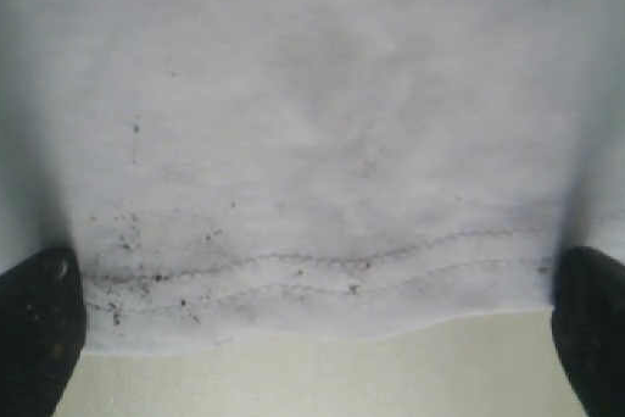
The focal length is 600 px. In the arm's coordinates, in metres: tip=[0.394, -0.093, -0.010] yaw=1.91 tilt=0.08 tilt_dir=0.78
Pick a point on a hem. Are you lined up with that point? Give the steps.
Hem: pixel (319, 271)
Going straight down, the gripper lands at: (324, 296)
Gap right in the image ~ -0.001 m
Gap up in the image ~ 0.004 m
Image right, in the arm's axes = (cos(yaw), sin(yaw)) = (cos(1.91), sin(1.91)) = (-0.333, 0.943)
Image up, in the arm's axes = (-sin(yaw), cos(yaw)) = (-0.943, -0.333)
Move = gap right * image right + gap up * image up = -0.001 * (-0.333, 0.943) + 0.004 * (-0.943, -0.333) = (-0.003, -0.002) m
Target = tip + move = (0.394, -0.093) + (-0.003, -0.002) = (0.391, -0.095) m
Distance to move = sqrt((-0.003)**2 + (-0.002)**2) = 0.004 m
Lined up (within 0.02 m)? 0.004 < 0.02, so yes
